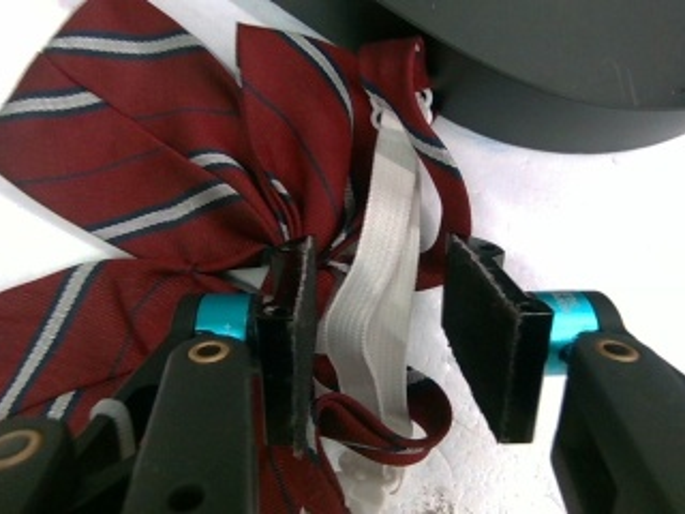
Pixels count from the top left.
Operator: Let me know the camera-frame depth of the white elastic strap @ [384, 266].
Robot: 10.7 centimeters
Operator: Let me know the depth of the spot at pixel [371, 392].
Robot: 10.0 centimeters
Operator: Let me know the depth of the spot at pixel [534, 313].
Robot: 6.9 centimeters
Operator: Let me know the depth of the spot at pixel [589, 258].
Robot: 12.7 centimeters
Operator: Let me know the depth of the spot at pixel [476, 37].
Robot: 13.3 centimeters
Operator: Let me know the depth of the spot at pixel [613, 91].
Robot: 13.2 centimeters
